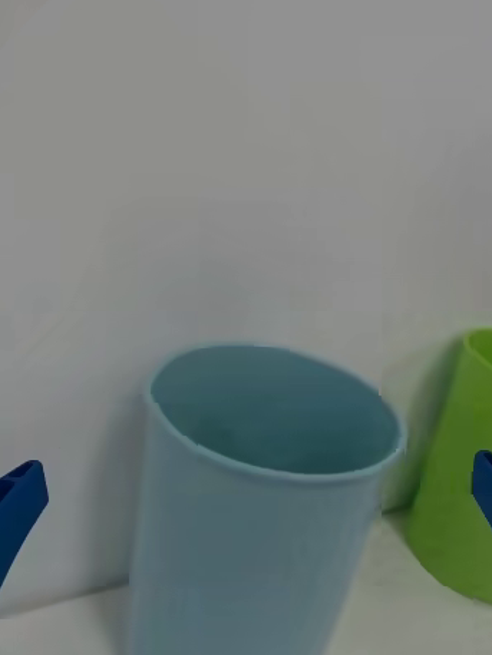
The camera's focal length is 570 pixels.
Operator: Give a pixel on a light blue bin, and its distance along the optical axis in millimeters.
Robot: x=247, y=585, 321 millimetres
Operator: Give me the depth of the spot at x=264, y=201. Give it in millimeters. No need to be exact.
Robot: 410 millimetres, roughly.
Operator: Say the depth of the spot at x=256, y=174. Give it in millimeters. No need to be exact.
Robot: Roughly 399 millimetres.
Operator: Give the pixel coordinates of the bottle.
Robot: I can't see the bottle here.
